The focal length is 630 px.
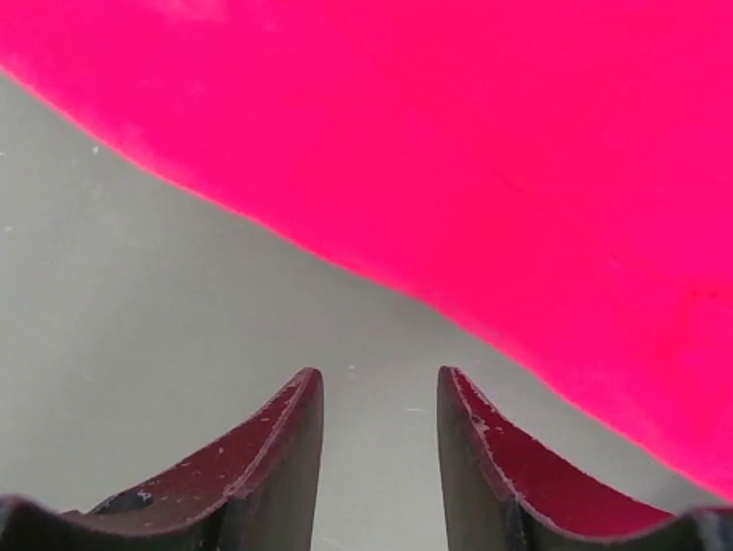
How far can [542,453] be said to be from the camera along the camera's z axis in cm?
9.2

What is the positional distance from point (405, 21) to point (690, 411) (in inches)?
6.33

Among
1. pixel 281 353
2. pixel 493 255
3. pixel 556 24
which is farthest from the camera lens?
pixel 281 353

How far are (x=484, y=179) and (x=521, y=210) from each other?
16 mm

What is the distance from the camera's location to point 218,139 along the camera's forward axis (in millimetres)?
210

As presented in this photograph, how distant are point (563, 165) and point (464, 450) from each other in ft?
0.423

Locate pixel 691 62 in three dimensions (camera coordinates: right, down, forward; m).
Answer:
(0.098, -0.065, 0.187)

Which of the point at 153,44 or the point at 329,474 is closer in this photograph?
the point at 153,44

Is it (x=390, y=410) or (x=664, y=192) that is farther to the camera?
(x=390, y=410)

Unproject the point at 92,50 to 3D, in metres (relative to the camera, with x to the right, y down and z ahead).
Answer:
(-0.087, -0.072, 0.207)

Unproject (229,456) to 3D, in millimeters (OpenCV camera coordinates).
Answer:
(-20, 26, 91)

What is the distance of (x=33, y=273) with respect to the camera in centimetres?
23.2

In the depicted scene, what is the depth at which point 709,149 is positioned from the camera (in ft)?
0.630

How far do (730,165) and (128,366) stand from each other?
0.718 feet

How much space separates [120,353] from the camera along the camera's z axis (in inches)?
9.33

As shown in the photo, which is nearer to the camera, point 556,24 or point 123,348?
point 556,24

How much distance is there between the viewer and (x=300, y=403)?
0.115 m

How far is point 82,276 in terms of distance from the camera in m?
0.230

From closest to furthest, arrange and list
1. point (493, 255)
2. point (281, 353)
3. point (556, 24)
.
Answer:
point (556, 24) < point (493, 255) < point (281, 353)

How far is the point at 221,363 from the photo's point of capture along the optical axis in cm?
23.3

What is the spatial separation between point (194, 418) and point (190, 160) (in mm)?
97

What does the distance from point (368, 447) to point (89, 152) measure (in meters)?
0.143

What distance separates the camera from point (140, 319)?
9.15 inches
